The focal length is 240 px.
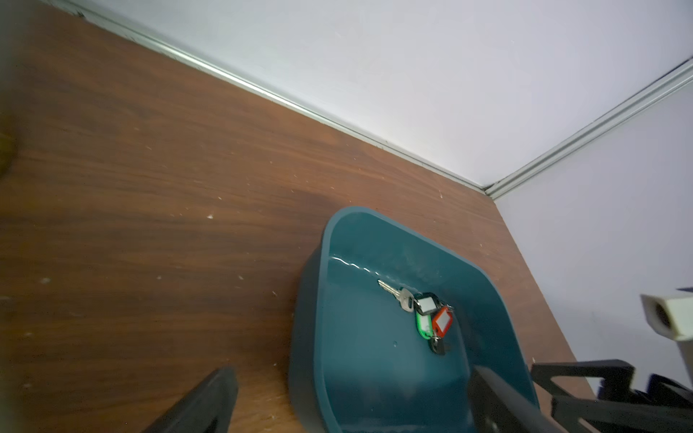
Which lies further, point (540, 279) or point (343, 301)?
point (540, 279)

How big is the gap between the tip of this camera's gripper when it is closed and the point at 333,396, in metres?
0.12

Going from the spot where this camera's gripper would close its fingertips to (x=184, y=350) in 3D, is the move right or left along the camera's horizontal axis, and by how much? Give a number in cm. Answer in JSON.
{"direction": "left", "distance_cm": 10.2}

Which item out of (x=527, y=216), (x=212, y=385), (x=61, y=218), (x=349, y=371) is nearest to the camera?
(x=212, y=385)

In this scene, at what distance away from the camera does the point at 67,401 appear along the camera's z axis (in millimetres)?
119

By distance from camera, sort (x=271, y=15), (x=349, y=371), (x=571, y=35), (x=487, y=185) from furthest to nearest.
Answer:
1. (x=487, y=185)
2. (x=571, y=35)
3. (x=271, y=15)
4. (x=349, y=371)

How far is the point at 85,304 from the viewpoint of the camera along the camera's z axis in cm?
13.8

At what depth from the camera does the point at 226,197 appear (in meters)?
0.22

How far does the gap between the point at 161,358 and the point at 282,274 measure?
95 millimetres

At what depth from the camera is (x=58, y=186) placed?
15.5 cm

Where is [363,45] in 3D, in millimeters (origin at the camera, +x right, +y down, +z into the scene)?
(22, -232, 319)

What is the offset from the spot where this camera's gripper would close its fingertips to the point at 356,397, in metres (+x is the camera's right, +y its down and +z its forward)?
(0.008, 0.076, 0.105)

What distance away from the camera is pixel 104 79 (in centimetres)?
20.6

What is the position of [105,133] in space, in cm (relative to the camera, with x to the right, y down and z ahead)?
(-18.6, -7.2, 18.7)

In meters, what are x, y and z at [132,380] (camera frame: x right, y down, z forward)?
(-0.119, 0.076, 0.134)

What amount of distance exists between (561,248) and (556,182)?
0.16m

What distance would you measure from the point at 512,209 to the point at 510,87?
1.167 feet

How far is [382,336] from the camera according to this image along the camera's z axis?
0.802 ft

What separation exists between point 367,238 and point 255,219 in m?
0.11

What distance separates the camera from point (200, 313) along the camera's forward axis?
167mm

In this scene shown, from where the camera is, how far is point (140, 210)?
0.18 m

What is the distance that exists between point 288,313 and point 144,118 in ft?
0.66

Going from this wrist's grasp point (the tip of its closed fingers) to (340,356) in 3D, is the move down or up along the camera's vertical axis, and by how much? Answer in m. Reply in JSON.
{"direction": "down", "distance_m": 0.048}

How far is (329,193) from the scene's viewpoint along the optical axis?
1.001ft

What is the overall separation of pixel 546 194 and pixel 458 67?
0.45 m

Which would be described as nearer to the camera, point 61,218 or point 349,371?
point 61,218

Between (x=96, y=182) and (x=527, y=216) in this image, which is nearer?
(x=96, y=182)
